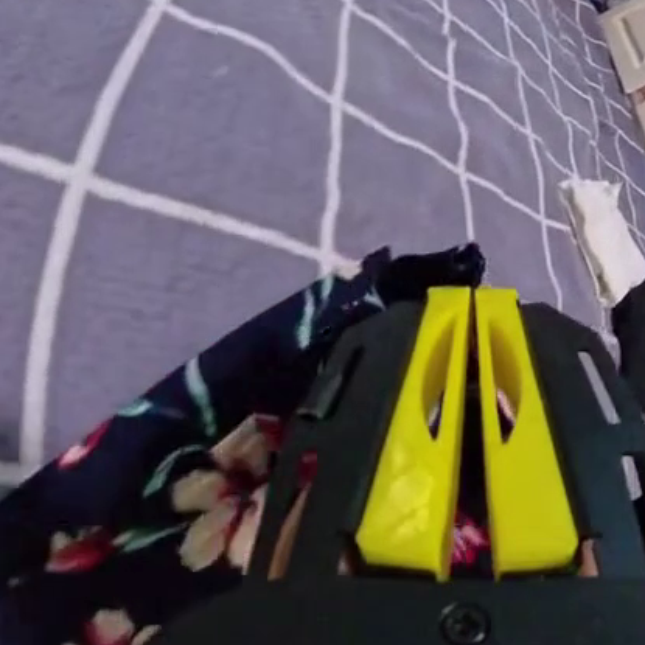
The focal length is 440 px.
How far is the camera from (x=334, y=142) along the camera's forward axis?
1.218 feet

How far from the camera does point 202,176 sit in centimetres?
29.3

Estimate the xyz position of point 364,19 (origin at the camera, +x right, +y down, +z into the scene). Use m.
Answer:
(0.026, -0.347, 0.435)

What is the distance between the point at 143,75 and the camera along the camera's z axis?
275 millimetres

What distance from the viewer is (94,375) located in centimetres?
23.2

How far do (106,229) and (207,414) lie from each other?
0.397 feet

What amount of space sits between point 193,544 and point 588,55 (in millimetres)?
1494

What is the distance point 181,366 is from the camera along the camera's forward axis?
259mm

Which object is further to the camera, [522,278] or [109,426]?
[522,278]

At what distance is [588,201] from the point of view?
0.637m

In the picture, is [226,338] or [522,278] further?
[522,278]

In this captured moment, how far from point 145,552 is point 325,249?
0.239 metres

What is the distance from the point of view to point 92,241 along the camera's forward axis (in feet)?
0.801

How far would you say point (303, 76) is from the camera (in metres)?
0.364

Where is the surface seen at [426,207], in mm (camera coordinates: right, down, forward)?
(102, -116, 425)

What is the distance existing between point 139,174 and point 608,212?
0.797m

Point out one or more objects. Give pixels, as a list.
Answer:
- floral dress [47, 619]

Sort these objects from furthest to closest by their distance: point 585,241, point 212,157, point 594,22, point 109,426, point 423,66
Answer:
point 594,22 > point 585,241 > point 423,66 > point 212,157 > point 109,426
